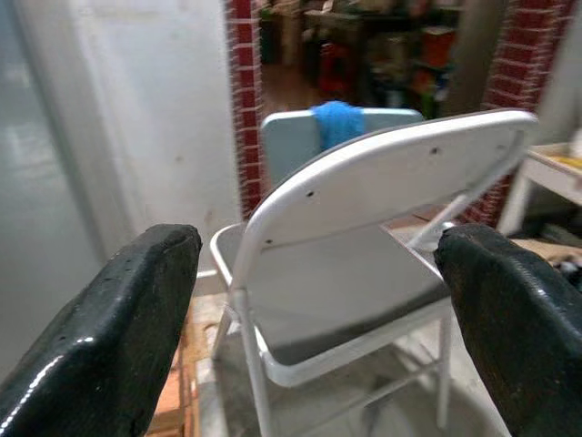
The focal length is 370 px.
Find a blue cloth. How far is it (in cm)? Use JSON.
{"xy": [340, 120], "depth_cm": 80.1}
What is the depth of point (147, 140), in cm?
93.5
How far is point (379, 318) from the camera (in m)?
0.61
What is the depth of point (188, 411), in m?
0.78
